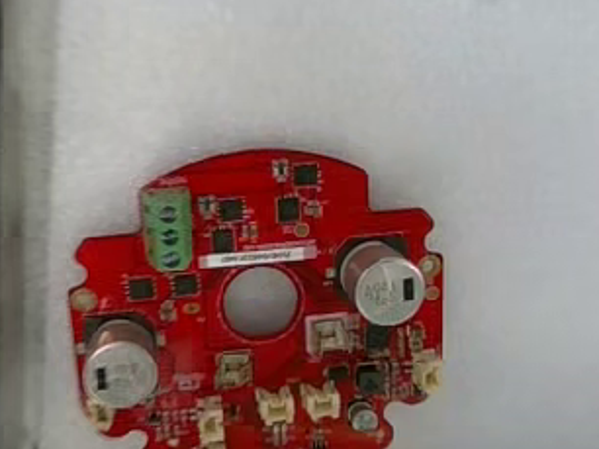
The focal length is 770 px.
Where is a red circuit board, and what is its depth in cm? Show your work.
Position in the image: (208, 387)
Edge pixels: (73, 325), (441, 325)
Size in pixels = 441 - 73 = 368 px
Actual size ≈ 9.1 cm
Distance = focal length × actual size / size in pixels = 770 × 9.1 / 368 = 19.0 cm
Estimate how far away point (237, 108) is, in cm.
17.5
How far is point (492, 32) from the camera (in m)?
0.176
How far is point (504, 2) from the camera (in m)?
0.173
